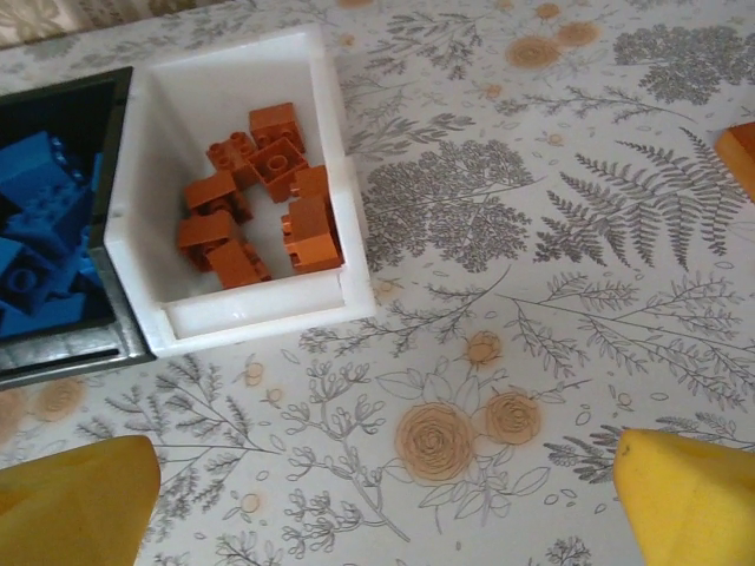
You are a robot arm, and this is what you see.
Operator: Is the blue lego seen at x=35, y=162 leftward or rightward of the gripper? Return JSON.
Robot: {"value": "left"}
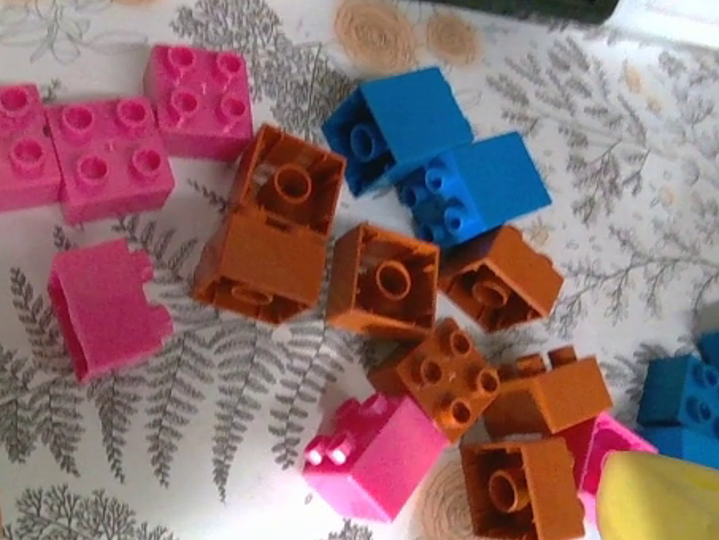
Operator: Is the orange-brown lego seen at x=383, y=294 leftward or rightward of the gripper? Return JSON.
Robot: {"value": "right"}
